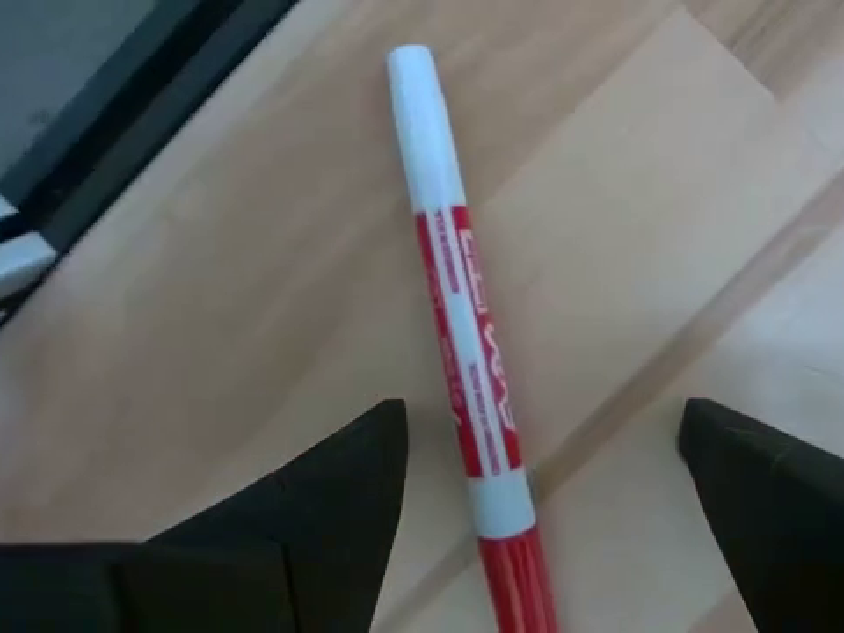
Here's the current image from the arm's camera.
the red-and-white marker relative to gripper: 1.5cm left, 1.6cm up, 0.8cm back
